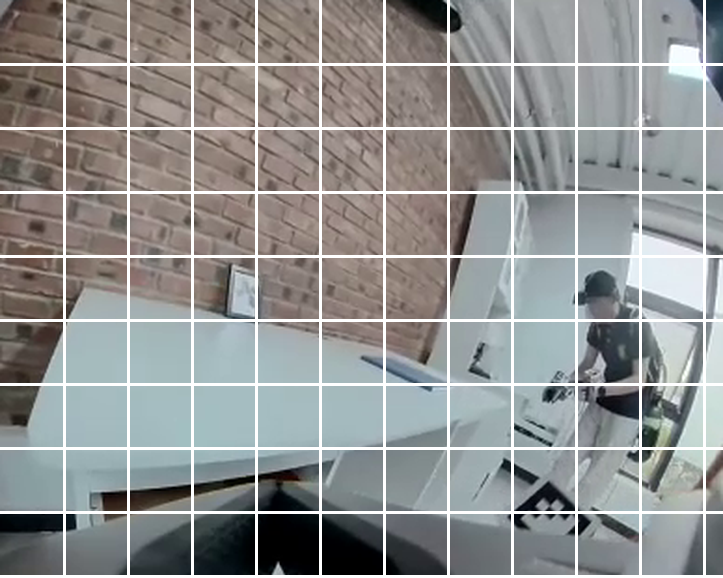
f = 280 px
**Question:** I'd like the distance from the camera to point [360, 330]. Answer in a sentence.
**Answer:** In this image, the depth of point [360, 330] is roughly 1.25 m.

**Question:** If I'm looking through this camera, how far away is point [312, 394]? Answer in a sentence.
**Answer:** In this image, the depth of point [312, 394] is roughly 0.32 m.

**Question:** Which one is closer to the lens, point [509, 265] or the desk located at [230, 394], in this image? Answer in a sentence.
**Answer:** Of the two, point [509, 265] and the desk located at [230, 394], the one nearest the camera is the desk located at [230, 394].

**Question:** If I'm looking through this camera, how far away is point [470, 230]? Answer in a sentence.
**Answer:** Along the camera's viewing axis, point [470, 230] is 1.81 m out.

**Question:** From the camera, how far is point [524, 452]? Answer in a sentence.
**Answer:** In this image, the depth of point [524, 452] is roughly 2.22 m.

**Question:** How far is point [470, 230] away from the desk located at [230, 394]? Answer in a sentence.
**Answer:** The desk located at [230, 394] lies at a distance from point [470, 230] of about 1.82 m.

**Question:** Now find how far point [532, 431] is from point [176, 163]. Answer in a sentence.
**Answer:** The 3D distance between point [176, 163] and point [532, 431] comes to 1.94 m.

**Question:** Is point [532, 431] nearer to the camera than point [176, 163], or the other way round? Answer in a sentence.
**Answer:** Between point [176, 163] and point [532, 431], the lens is nearest to point [176, 163].

